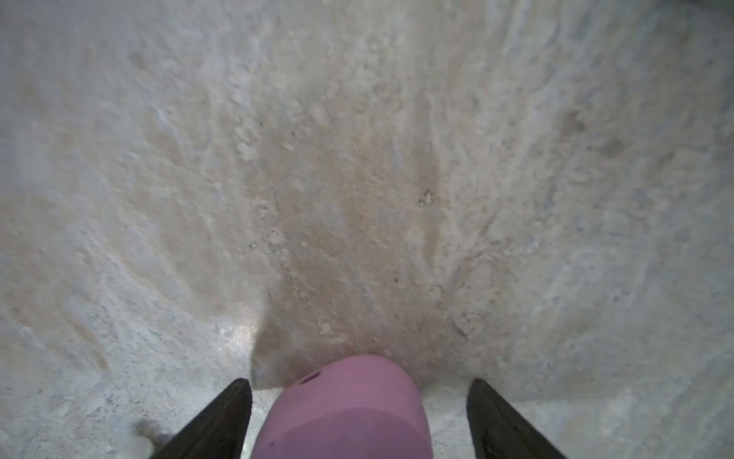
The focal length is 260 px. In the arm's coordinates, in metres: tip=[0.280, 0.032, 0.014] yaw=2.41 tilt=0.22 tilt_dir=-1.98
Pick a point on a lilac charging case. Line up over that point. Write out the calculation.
Lilac charging case: at (350, 413)
Where the gripper would land: (351, 386)
Error right in the image ~ 0.001 m
Error up in the image ~ 0.018 m (measured parallel to the ground, though from here the point appears below the landing spot)
Image right, in the arm's axes = (cos(yaw), sin(yaw)) = (cos(2.41), sin(2.41)) = (-0.744, 0.668)
Image up, in the arm's axes = (-sin(yaw), cos(yaw)) = (-0.668, -0.744)
Move = error right * image right + error up * image up = 0.001 * (-0.744, 0.668) + 0.018 * (-0.668, -0.744) = (-0.013, -0.013) m
New position = tip + move = (0.280, 0.032) + (-0.013, -0.013) = (0.267, 0.019) m
Distance to move = sqrt((-0.013)**2 + (-0.013)**2) = 0.018 m
Lined up already (within 0.02 m)? 0.018 < 0.02, so yes
